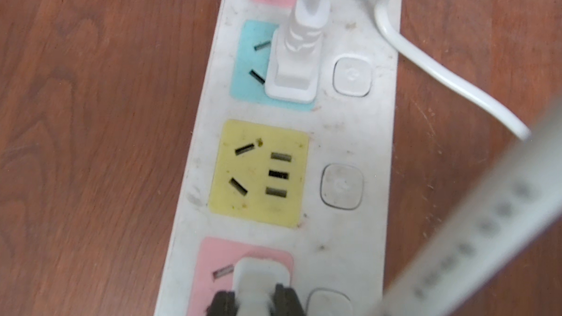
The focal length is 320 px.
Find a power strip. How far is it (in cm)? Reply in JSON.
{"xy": [286, 186], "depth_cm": 11.8}
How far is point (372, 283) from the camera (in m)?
0.108
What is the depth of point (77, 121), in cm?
15.4
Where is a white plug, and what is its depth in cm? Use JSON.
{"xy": [292, 75], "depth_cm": 11.9}
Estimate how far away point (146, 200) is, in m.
0.145
